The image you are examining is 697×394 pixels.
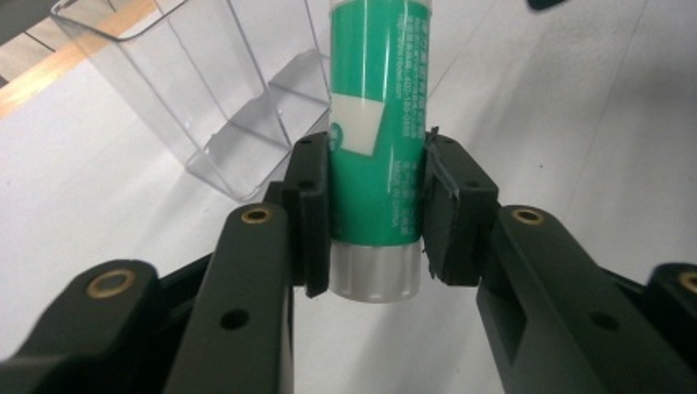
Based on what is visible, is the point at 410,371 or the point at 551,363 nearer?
the point at 551,363

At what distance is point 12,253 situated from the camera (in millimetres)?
205

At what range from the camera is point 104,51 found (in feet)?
0.439

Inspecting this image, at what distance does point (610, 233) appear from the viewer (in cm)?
15.7

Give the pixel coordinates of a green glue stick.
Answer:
(375, 123)

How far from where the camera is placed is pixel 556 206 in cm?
16.8

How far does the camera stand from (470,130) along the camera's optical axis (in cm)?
20.1

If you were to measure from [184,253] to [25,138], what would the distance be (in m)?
0.190

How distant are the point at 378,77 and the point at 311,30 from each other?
0.124 metres

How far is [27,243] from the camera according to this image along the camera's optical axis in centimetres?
20.8

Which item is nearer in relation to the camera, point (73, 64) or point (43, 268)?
point (43, 268)

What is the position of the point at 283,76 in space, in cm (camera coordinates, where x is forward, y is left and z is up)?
(18.1, 3.3, 6.1)

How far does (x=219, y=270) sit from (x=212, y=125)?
0.376ft

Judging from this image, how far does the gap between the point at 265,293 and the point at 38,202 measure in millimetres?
251

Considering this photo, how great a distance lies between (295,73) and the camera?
0.189 meters

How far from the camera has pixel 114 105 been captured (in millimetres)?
270

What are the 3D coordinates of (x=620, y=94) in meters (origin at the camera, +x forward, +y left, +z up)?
(0.200, -0.154, 0.058)

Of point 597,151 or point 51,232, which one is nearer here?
point 597,151
